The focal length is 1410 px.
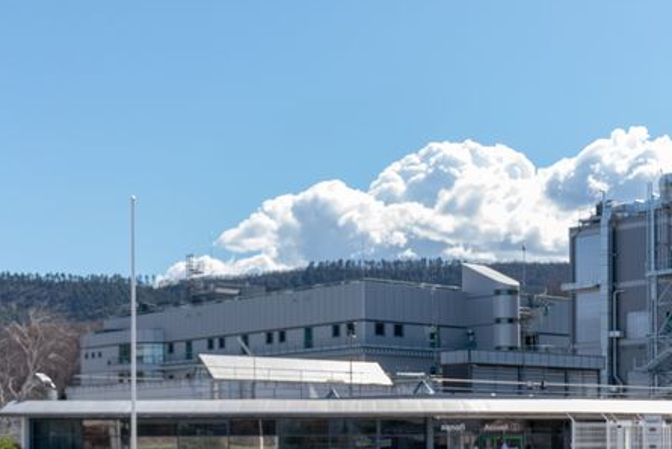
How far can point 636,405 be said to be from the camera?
200 feet

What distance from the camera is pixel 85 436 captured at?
5773 cm

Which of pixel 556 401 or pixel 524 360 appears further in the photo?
pixel 524 360

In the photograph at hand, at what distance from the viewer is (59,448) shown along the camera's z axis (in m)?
58.2

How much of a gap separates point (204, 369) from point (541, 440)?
1544 cm

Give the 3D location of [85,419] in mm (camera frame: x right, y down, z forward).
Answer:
(-10236, 7953, 57612)

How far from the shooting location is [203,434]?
5655cm

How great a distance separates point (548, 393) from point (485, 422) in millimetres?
14608

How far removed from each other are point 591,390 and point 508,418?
78.5 feet

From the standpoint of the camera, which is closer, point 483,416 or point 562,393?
point 483,416

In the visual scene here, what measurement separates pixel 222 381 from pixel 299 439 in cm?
655

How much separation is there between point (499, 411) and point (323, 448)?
7.04 metres

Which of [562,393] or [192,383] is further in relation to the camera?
[562,393]

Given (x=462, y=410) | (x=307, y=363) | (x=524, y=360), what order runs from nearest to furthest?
1. (x=462, y=410)
2. (x=307, y=363)
3. (x=524, y=360)

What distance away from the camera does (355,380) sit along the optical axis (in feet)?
212

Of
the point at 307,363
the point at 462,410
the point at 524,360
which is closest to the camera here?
the point at 462,410

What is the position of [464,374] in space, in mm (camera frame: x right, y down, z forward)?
(7086, 8253, 77913)

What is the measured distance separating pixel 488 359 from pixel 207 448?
24923 mm

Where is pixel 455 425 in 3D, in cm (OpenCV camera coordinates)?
(466, 784, 5516)

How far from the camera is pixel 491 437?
56.4 m

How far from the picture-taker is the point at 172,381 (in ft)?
216

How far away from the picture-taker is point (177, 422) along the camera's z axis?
56.7 metres

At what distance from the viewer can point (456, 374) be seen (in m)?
78.3
